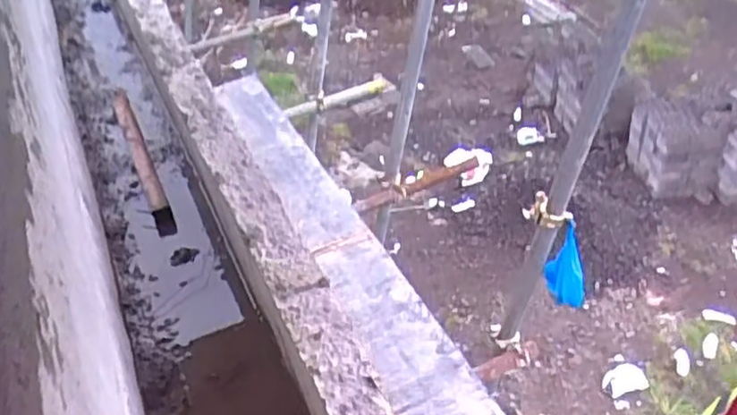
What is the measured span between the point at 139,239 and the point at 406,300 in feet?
2.42

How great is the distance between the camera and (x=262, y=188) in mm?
1193

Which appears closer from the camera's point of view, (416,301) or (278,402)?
(278,402)

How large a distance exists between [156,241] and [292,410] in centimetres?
53.1

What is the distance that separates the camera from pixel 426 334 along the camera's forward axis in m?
1.78

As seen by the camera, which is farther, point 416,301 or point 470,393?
point 416,301

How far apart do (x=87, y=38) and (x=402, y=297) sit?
121.0 centimetres

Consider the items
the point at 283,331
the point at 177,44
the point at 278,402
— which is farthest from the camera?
the point at 177,44

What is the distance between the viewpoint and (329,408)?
0.89 meters

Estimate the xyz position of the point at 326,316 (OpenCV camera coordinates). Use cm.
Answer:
(-6.4, 16.3, 101.1)

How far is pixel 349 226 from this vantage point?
7.026 ft

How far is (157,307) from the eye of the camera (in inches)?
54.71

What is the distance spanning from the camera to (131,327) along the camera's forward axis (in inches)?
52.43

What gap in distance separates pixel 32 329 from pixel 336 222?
160.5 centimetres

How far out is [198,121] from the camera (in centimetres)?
134.7

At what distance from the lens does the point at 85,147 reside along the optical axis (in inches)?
67.59

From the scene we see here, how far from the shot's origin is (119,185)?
162.8 cm

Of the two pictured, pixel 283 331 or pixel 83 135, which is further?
pixel 83 135

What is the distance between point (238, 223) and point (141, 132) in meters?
0.71

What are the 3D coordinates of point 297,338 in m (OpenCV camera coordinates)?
(-0.103, 0.190, 0.981)

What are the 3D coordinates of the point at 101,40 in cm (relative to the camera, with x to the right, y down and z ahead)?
(-80.5, -50.3, 203.8)

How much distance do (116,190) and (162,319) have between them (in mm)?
404

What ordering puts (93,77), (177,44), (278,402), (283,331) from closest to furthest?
(283,331) → (278,402) → (177,44) → (93,77)
